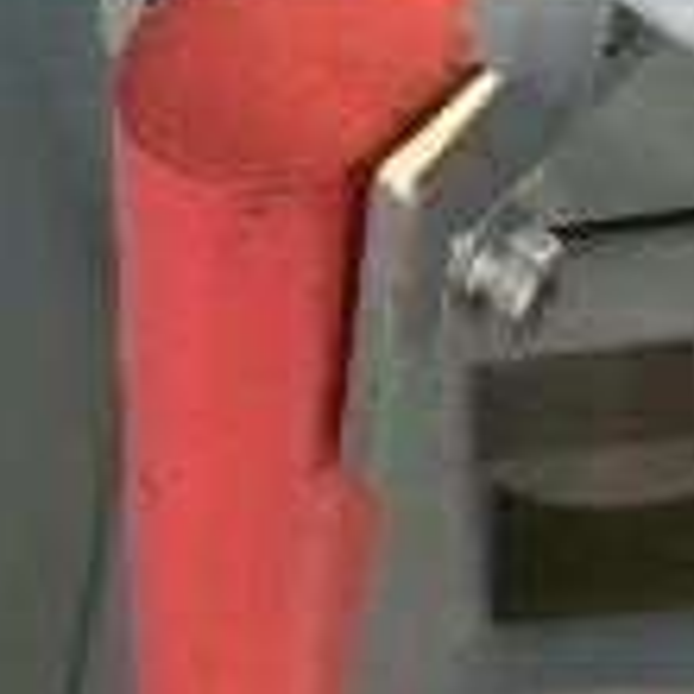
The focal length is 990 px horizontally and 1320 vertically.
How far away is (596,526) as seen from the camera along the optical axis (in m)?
0.45

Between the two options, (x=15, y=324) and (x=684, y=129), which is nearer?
(x=15, y=324)

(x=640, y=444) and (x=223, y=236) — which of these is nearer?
(x=223, y=236)

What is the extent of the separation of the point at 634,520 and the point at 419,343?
34.8cm

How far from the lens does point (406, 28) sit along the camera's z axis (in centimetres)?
13.4

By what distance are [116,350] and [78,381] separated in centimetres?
4.4

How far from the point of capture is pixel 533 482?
52.8 cm

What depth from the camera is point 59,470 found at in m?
0.53

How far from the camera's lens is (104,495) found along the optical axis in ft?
1.81

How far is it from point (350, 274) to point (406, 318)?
10 mm

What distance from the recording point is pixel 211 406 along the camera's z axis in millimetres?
135

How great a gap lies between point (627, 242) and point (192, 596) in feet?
1.75

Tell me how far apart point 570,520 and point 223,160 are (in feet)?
1.17

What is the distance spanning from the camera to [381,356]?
0.423ft

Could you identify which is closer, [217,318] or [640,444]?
[217,318]

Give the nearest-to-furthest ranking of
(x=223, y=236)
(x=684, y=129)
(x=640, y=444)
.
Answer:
(x=223, y=236) → (x=640, y=444) → (x=684, y=129)

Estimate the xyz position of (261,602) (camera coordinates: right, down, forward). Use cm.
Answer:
(-1.4, 3.1, 15.7)

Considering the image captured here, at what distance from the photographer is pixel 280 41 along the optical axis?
131 mm

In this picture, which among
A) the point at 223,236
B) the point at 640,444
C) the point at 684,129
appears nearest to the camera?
the point at 223,236

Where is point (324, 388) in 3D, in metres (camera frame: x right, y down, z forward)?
(-0.003, 0.004, 0.138)

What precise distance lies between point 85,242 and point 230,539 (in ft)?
1.71

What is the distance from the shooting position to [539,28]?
116 millimetres

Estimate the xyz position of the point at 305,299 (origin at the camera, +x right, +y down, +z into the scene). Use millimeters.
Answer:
(-5, -4, 127)
